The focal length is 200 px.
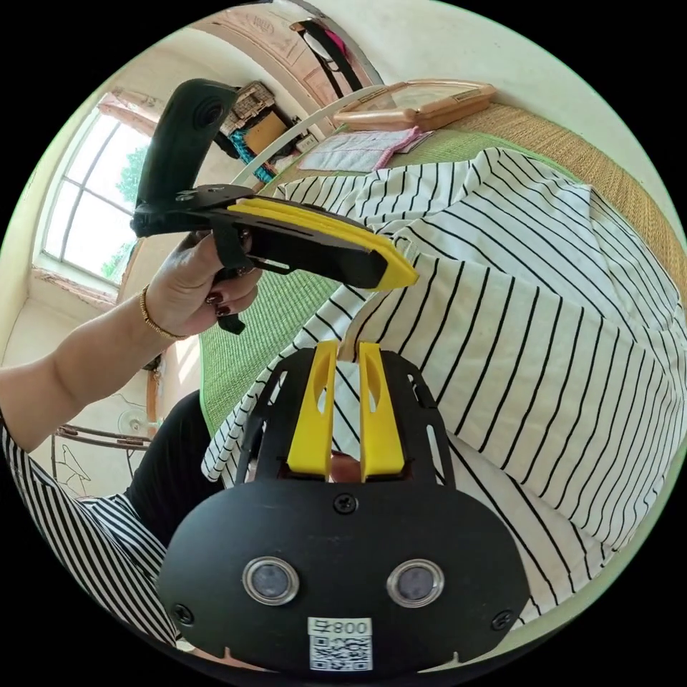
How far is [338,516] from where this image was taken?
0.042 metres

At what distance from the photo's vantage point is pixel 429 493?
0.046 metres

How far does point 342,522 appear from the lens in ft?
0.132
